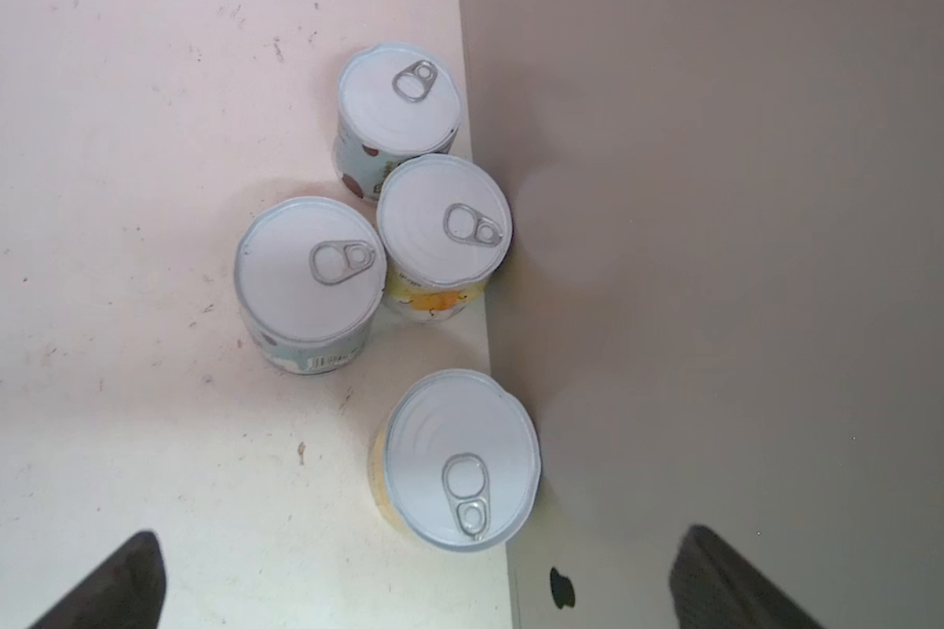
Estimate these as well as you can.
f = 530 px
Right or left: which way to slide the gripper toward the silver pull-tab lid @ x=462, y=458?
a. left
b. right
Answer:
b. right
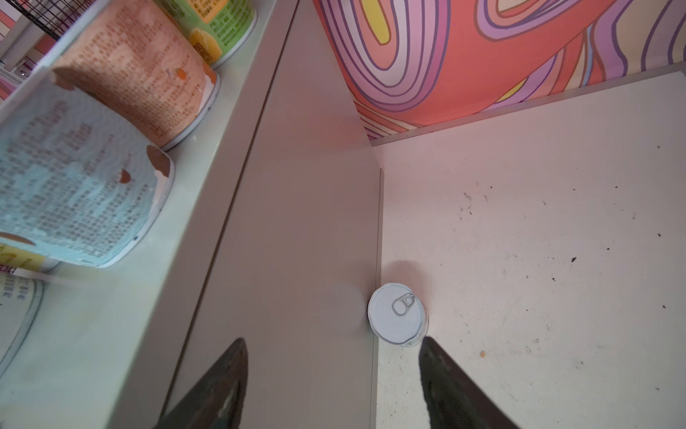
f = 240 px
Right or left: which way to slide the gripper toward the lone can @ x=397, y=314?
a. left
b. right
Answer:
b. right
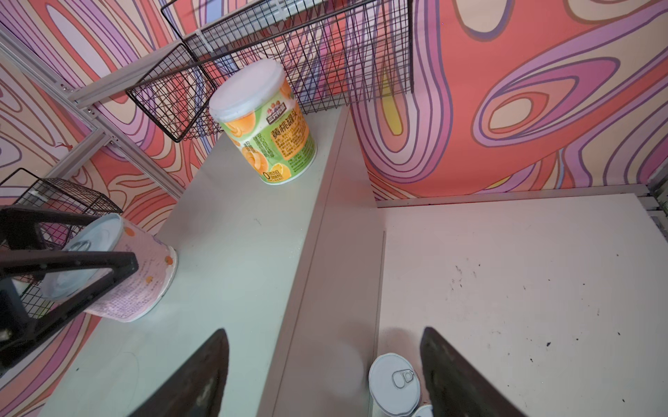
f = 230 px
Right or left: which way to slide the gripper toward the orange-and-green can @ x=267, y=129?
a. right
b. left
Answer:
b. left
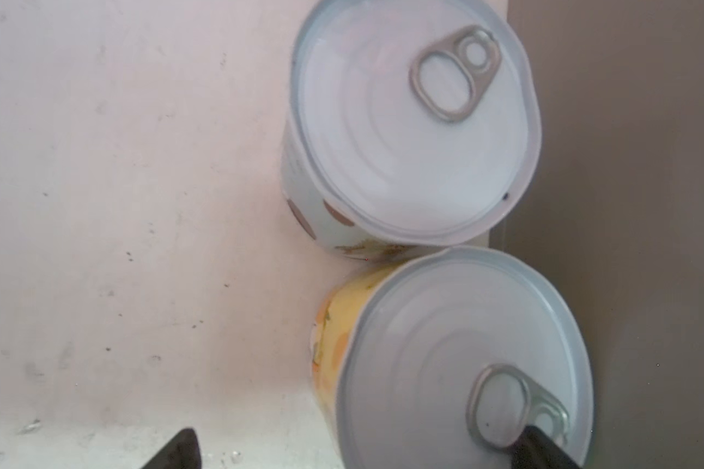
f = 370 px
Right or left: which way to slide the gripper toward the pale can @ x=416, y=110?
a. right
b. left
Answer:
a. right
